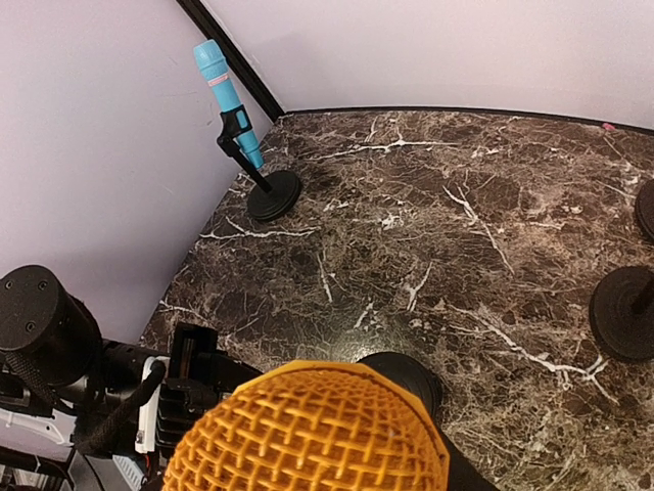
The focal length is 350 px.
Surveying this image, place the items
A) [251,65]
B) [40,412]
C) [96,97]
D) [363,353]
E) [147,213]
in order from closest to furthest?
[40,412]
[363,353]
[96,97]
[147,213]
[251,65]

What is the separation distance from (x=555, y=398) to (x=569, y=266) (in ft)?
0.50

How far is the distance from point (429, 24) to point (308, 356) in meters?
0.52

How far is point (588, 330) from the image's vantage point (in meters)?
0.29

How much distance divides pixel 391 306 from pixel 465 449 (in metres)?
0.20

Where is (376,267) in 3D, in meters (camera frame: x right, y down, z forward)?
(0.079, 0.028, 0.466)

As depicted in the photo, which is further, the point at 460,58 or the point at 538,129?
the point at 460,58

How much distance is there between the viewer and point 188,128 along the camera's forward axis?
689 mm

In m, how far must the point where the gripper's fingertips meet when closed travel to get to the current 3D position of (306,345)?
0.37

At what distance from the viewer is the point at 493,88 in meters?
0.49

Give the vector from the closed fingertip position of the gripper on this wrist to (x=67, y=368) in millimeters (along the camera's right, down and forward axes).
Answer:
(-148, 20, 69)

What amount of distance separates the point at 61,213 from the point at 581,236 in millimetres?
804

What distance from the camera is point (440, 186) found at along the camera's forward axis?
1.584 ft

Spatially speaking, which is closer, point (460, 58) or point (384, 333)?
point (384, 333)

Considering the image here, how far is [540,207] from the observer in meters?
0.39

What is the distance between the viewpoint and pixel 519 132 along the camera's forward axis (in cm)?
46.0

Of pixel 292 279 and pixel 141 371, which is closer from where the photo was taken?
pixel 141 371

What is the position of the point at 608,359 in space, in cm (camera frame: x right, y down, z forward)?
(30.4, 11.8, 26.5)

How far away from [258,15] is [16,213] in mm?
582

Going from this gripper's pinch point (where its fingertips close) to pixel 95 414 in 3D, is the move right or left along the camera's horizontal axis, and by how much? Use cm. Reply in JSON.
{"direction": "left", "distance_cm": 14.5}

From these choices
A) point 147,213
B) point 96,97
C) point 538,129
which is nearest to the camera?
point 538,129

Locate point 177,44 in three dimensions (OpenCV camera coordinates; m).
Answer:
(-0.296, -0.426, 0.616)

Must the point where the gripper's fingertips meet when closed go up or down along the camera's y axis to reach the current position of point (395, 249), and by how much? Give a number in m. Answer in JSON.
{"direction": "up", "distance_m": 0.049}

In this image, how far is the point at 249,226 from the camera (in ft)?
2.09

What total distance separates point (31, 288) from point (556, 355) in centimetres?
45.0

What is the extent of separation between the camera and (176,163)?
2.248 feet

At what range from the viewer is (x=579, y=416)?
0.25 meters
